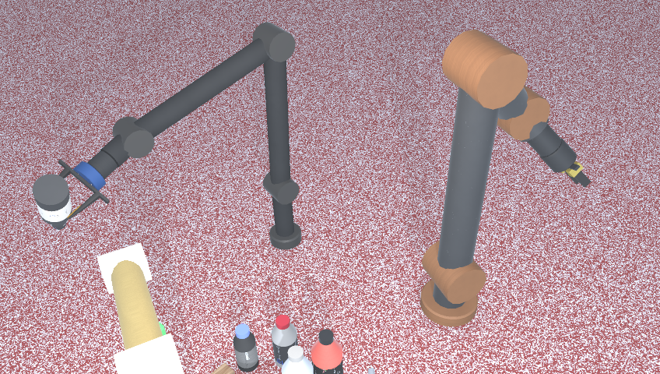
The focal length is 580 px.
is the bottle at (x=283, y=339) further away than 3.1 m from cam No.
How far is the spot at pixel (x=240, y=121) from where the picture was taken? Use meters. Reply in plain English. Estimated at 2.14 m.
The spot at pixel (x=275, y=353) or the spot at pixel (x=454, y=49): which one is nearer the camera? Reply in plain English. Closer: the spot at pixel (x=454, y=49)
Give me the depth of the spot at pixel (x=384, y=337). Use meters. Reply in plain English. Estimated at 1.36 m.
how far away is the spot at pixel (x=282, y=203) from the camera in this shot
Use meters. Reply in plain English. Looks like 1.49 m.
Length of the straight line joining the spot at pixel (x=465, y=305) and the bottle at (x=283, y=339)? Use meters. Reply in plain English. Just about 0.45 m.
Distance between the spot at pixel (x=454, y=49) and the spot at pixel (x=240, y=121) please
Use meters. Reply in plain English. 1.23 m or so.
